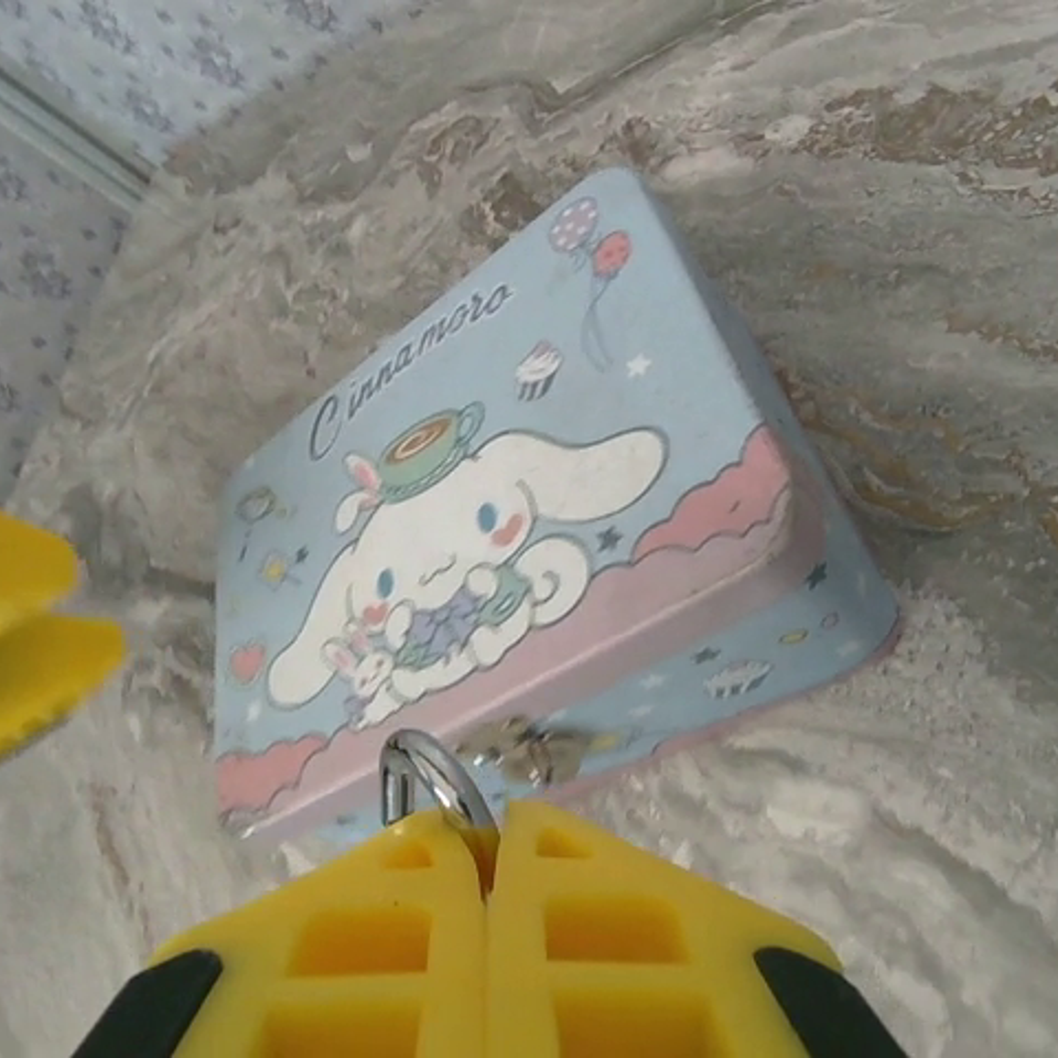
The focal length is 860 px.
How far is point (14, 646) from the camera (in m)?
0.297
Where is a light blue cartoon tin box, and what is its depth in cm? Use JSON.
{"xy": [554, 541], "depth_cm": 19.1}
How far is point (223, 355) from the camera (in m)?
0.522
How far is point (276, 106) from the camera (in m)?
0.628
